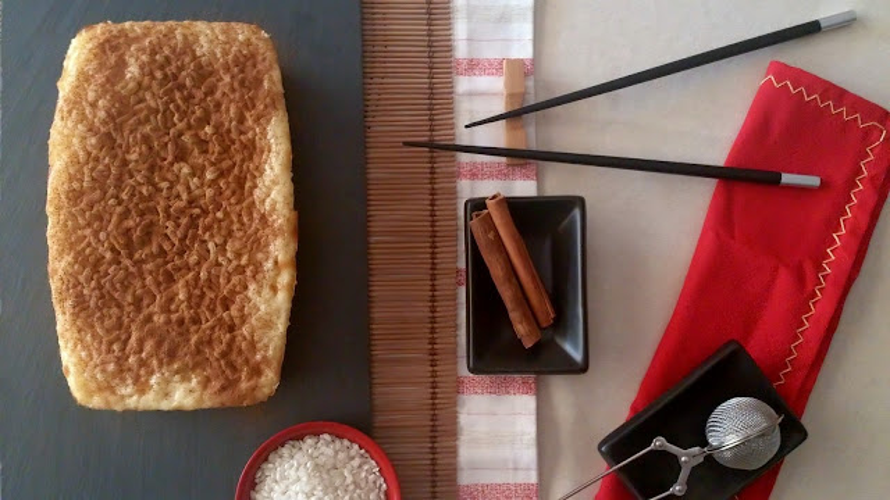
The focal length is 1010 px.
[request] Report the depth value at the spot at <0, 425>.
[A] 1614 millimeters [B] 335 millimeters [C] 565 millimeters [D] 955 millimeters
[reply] C
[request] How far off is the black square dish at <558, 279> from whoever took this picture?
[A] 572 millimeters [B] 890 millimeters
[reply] A
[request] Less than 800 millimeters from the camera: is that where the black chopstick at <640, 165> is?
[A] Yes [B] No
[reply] A
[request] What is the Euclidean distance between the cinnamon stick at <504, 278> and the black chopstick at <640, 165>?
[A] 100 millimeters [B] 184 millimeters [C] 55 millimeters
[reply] A
